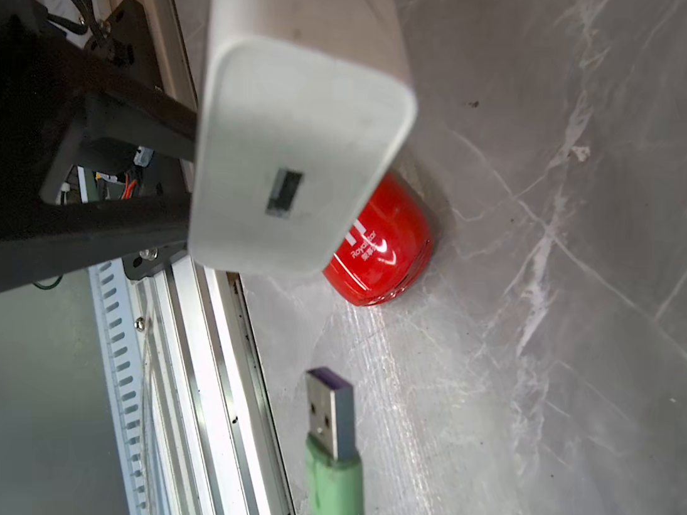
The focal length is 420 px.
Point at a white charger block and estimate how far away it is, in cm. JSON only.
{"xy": [309, 96], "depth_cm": 6.1}
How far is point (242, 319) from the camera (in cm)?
27.6
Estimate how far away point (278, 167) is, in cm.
7.3
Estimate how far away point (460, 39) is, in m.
0.209
